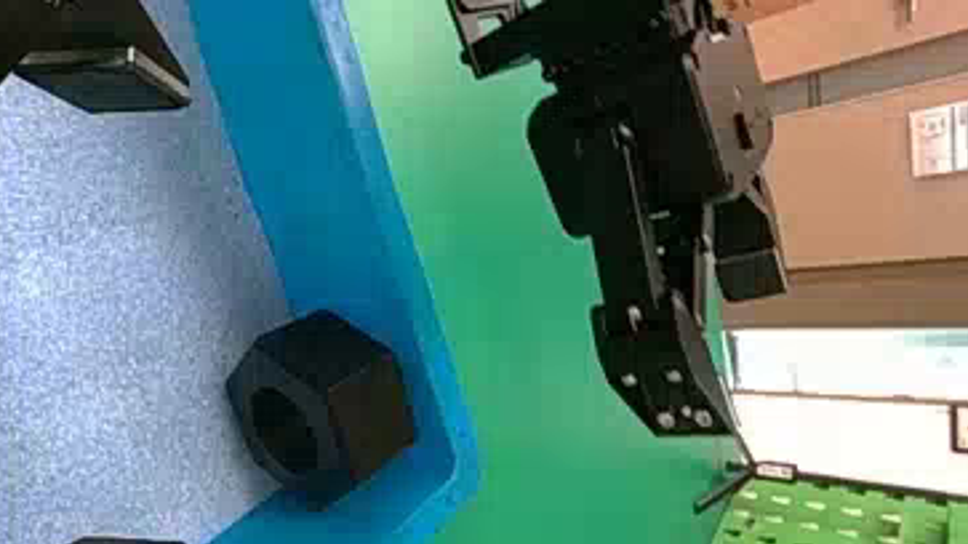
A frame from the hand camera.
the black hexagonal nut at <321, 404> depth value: 263mm
